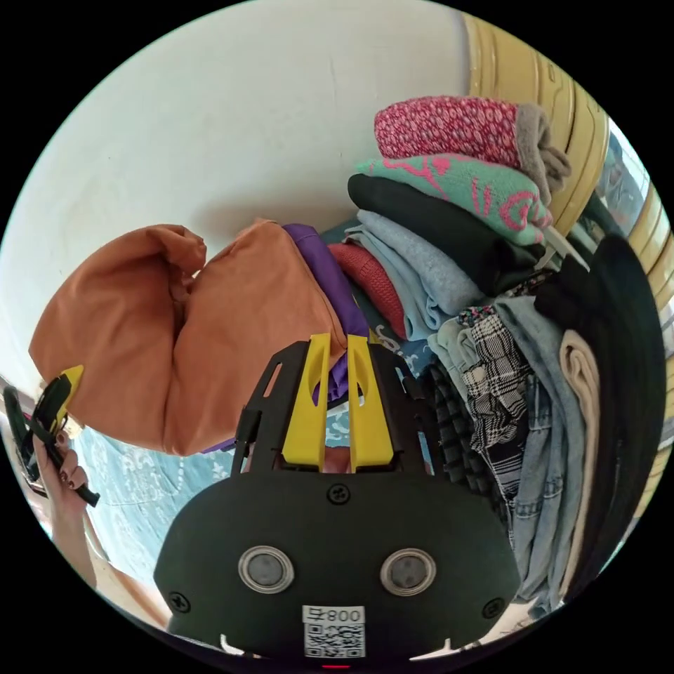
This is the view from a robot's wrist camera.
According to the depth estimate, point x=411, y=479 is 5 cm from the camera.
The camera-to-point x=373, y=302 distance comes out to 48 cm.
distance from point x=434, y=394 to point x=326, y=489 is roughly 29 cm
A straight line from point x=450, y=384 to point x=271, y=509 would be 29 cm long.
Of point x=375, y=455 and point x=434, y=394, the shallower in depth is point x=375, y=455.
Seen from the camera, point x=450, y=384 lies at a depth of 27 cm.
